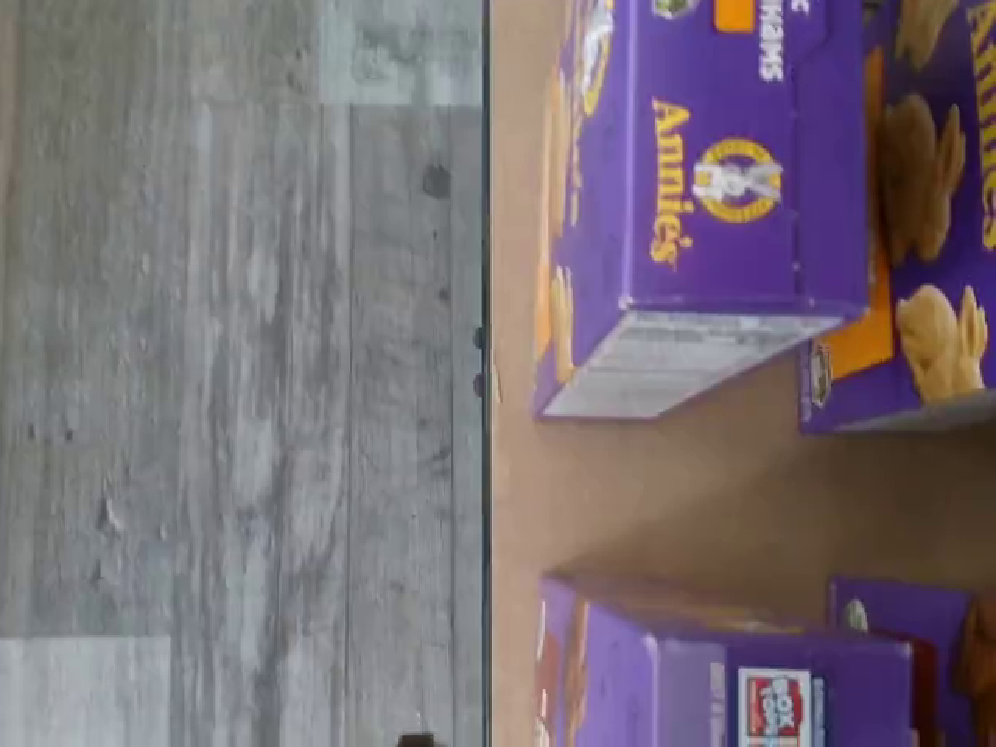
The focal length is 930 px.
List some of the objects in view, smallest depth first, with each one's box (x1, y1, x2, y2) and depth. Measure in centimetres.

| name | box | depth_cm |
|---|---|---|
| purple cracker box | [534, 0, 868, 419] | 17.3 |
| purple cracker box | [534, 579, 912, 747] | 19.0 |
| purple cracker box | [800, 0, 996, 433] | 27.8 |
| purple cracker box | [829, 577, 991, 747] | 28.2 |

